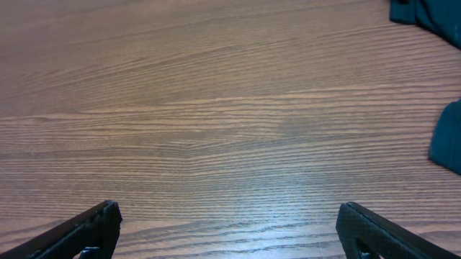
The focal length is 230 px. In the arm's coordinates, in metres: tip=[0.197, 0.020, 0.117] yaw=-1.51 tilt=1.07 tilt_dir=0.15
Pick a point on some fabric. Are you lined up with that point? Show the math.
Fabric: pixel (434, 14)
Where the gripper would land if lowered straight down: (254, 258)
Gap right in the image ≈ 0.257 m
Gap up in the image ≈ 0.278 m
Image right, in the arm's axes = (cos(yaw), sin(yaw)) = (cos(-1.51), sin(-1.51)) = (0.061, -0.998)
Image up, in the arm's axes = (-sin(yaw), cos(yaw)) = (0.998, 0.061)
Move = gap right * image right + gap up * image up = 0.257 * (0.061, -0.998) + 0.278 * (0.998, 0.061) = (0.293, -0.240) m
New position = tip + move = (0.197, 0.020) + (0.293, -0.240) = (0.490, -0.220) m
Distance to move = sqrt(0.293^2 + (-0.240)^2) = 0.379 m
Lined up (within 0.02 m)? 0.379 >= 0.02, so no
